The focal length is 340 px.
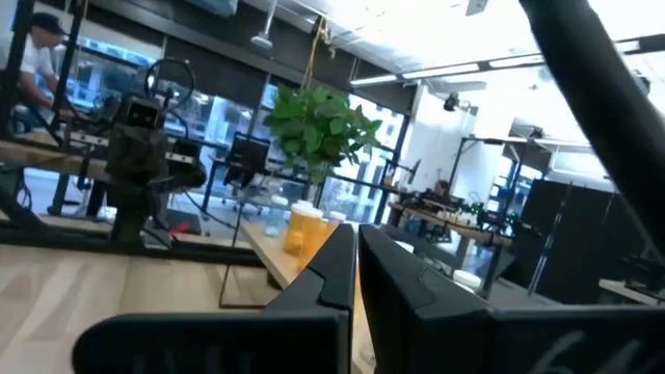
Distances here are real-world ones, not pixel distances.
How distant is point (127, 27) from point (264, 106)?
184.2 cm

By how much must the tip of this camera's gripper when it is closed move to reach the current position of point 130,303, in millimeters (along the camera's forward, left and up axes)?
(387, 306, -155)

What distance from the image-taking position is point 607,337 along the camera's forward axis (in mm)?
36

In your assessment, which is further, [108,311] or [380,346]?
[108,311]

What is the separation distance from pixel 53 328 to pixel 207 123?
14.137 feet

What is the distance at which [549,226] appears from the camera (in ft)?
14.86

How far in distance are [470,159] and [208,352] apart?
5141 mm

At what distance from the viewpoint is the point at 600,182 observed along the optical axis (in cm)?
437.1

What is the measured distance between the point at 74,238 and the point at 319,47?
479.4 cm

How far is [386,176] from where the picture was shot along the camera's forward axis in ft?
15.91

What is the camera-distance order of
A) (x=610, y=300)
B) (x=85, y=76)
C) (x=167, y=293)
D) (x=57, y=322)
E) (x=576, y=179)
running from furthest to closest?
(x=576, y=179), (x=85, y=76), (x=610, y=300), (x=167, y=293), (x=57, y=322)

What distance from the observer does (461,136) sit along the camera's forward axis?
15.901 feet

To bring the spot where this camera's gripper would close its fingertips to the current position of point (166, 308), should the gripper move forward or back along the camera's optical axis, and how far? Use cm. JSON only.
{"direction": "forward", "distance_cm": 40.5}

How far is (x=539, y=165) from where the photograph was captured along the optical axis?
4660 mm

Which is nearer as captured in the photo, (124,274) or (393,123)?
(124,274)

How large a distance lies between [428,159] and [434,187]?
1.353 feet

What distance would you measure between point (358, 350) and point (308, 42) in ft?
16.69

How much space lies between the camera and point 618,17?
287.3cm

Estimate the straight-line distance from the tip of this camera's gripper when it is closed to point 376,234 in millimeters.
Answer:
15

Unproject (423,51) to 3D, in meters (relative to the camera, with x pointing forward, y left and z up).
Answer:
(4.553, -1.261, 1.830)

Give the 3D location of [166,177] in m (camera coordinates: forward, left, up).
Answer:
(0.574, 0.278, 0.016)

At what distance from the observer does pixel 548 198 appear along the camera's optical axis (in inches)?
180.70

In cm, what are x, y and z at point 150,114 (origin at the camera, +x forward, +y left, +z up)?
(55.1, 29.5, 11.8)

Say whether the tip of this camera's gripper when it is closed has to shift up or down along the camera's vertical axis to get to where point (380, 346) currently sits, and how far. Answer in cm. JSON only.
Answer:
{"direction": "down", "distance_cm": 2.0}

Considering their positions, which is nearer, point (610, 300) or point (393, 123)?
point (610, 300)

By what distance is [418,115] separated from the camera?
4.92 metres

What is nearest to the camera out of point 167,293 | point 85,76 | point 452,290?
point 452,290
